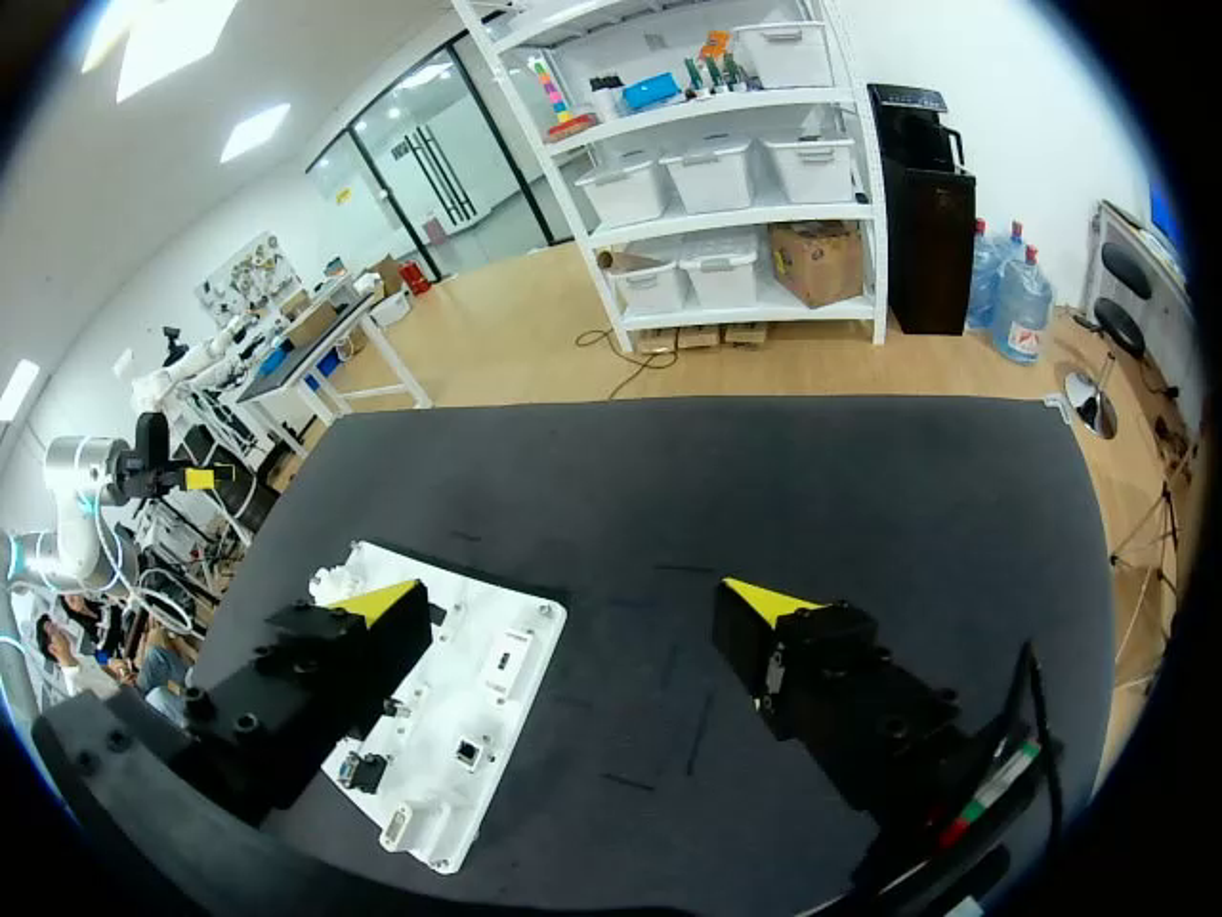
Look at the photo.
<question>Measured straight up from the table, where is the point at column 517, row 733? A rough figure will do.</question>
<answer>About 0.00 m.</answer>
